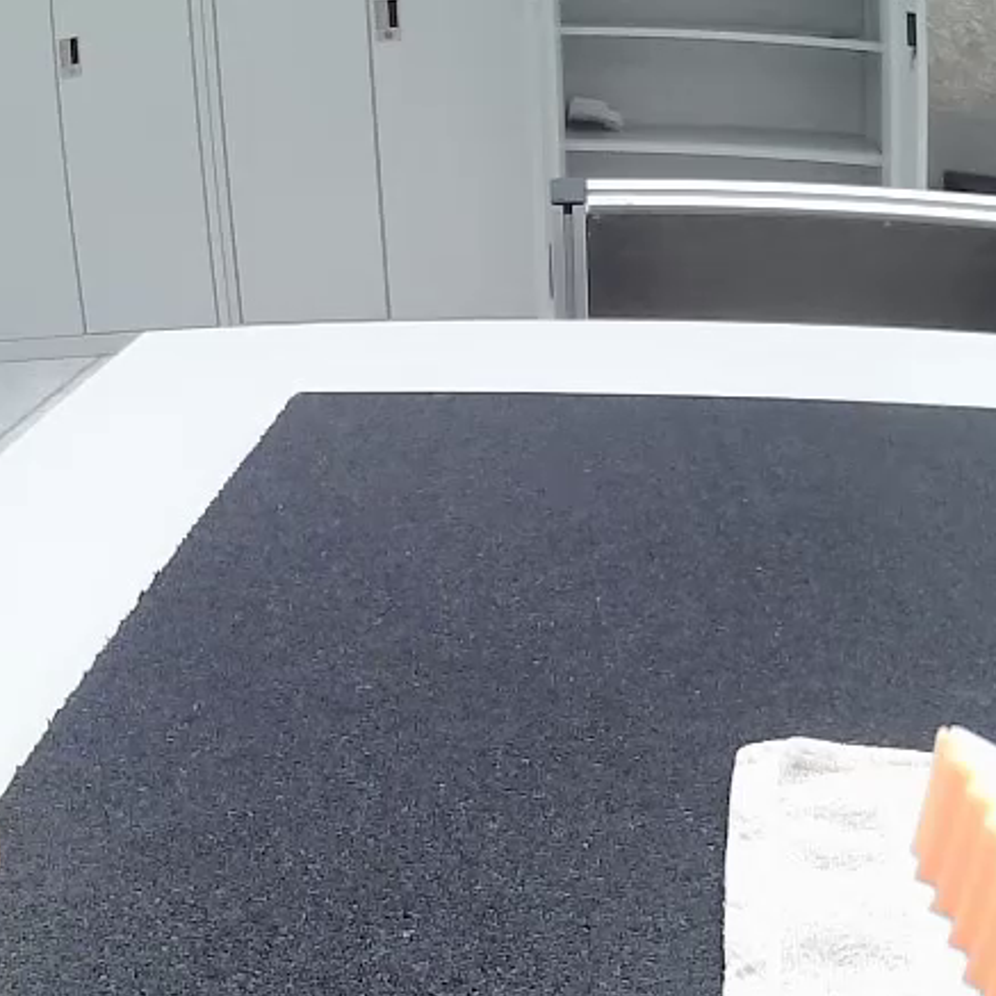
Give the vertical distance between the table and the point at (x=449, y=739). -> 0 mm
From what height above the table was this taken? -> 284 mm
